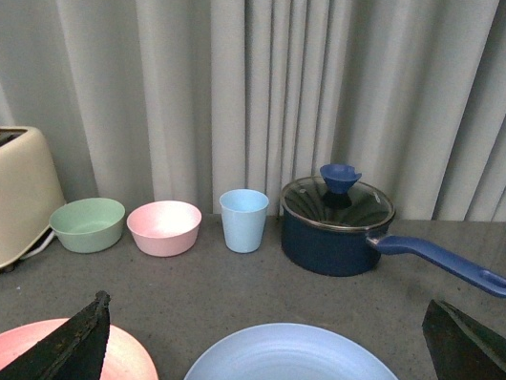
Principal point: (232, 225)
> In cm, what are the coordinates of the long handle in a camera-aligned frame (x right, y down, z forward) whose origin is the gripper's fingertip point?
[26.1, 3.4, 31.1]
